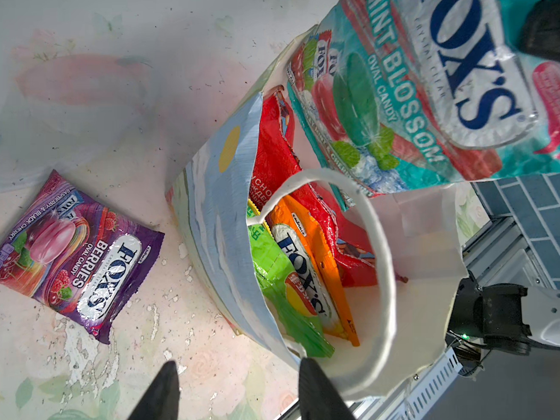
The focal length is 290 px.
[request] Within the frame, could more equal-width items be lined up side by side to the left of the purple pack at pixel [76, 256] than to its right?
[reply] no
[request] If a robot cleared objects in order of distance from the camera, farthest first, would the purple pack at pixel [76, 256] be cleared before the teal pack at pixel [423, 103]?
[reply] yes
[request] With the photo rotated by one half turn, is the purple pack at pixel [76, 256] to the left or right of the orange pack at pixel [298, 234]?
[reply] right
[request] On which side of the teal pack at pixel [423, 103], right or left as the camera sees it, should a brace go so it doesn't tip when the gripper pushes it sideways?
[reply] right
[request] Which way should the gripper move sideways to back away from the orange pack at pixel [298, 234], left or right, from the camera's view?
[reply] left
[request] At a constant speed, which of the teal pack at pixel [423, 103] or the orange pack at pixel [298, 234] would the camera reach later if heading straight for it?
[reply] the orange pack
